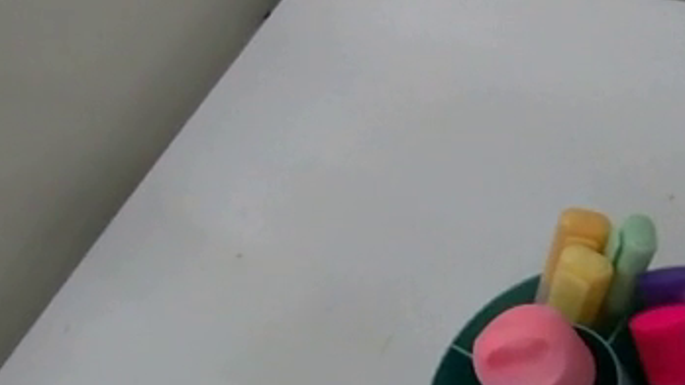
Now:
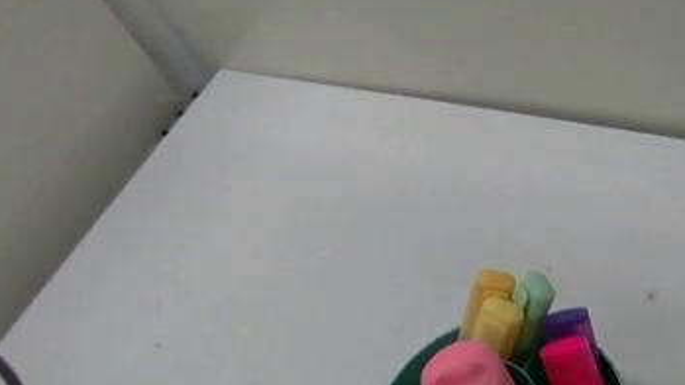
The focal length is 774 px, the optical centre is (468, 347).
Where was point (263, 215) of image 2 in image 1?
[357, 114]
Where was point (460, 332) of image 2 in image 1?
[540, 282]
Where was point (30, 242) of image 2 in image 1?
[130, 136]
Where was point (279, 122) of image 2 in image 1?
[383, 5]
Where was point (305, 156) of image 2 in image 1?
[406, 46]
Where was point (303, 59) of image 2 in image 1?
out of view
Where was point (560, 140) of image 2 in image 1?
out of view
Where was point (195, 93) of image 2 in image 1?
out of view
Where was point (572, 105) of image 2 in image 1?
out of view
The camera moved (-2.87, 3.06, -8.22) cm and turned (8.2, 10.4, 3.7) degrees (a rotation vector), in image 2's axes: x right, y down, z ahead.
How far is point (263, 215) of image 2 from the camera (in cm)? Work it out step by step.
In image 1: (357, 114)
Lens distortion: small
Corrected for the turn = (357, 114) rotated by (-8.2, -10.4, -3.7) degrees = (202, 235)
Disparity in x = 202 - 263 = -61 px
Pixels from centre = 202 - 468 = -266 px
Depth = (focal length × move right - pixels from centre × move ahead) / disparity = (774 × (-2.87) - (-266) × (-8.22)) / (-61) = (-2221.38 - 2186.52) / (-61) = -4407.9 / (-61) = 72.3 cm
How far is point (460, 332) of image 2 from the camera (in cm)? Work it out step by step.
In image 1: (540, 282)
Lens distortion: small
Corrected for the turn = (540, 282) rotated by (-8.2, -10.4, -3.7) degrees = (398, 393)
Disparity in x = 398 - 460 = -62 px
Pixels from centre = 398 - 468 = -70 px
Depth = (focal length × move right - pixels from centre × move ahead) / disparity = (774 × (-2.87) - (-70) × (-8.22)) / (-62) = (-2221.38 - 575.4) / (-62) = -2796.78 / (-62) = 45.1 cm
